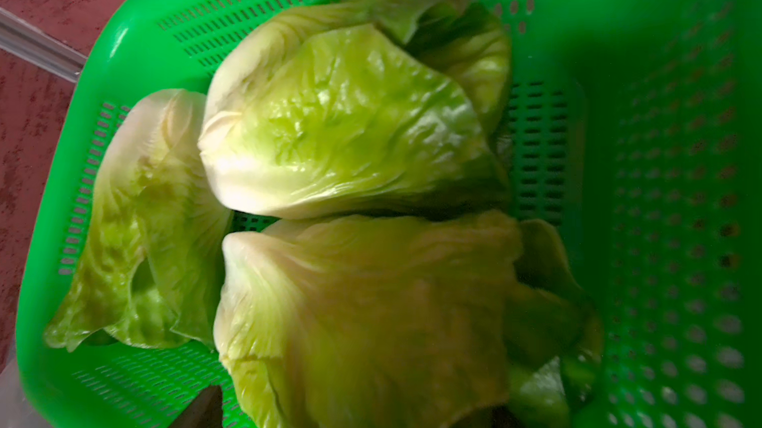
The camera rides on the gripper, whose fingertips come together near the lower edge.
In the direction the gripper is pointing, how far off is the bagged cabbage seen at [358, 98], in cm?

About 6.2 centimeters along the axis.

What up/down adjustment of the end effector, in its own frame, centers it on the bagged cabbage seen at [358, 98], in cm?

It's 6.9 centimeters up in the gripper's frame.

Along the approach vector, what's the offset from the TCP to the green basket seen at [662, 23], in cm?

Approx. 7.5 centimeters.

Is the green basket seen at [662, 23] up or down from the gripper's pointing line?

The gripper should go up.

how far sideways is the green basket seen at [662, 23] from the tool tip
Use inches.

Probably 4.5 inches to the right.

